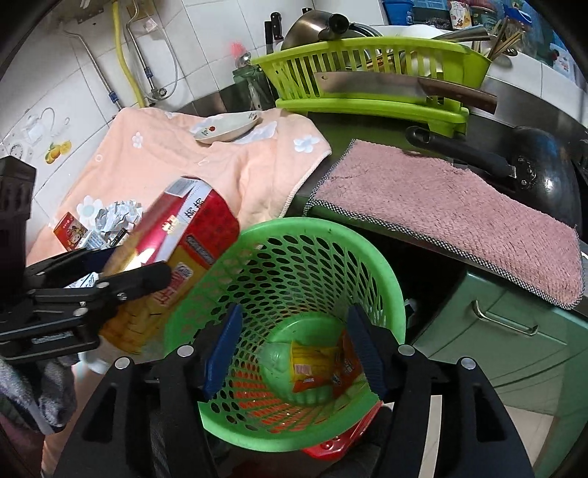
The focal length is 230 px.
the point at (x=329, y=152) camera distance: 11.5in
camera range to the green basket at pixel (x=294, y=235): 12.0in
